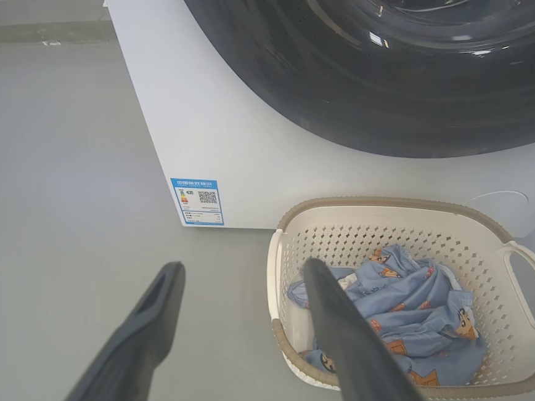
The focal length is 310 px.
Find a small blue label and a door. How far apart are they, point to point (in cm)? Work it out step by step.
Small blue label: at (197, 201), depth ≈ 47.2 cm
Door: at (413, 105), depth ≈ 28.0 cm
Difference in the image plane ≈ 24.6 cm
Depth difference = 47.2 − 28.0 = 19.2 cm
Straight-line distance = √(difference in the image plane² + depth difference²) = √(24.6² + 19.2²) = 31.2 cm
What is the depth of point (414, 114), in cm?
28.4
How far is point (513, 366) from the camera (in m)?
0.31
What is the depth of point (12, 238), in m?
0.54
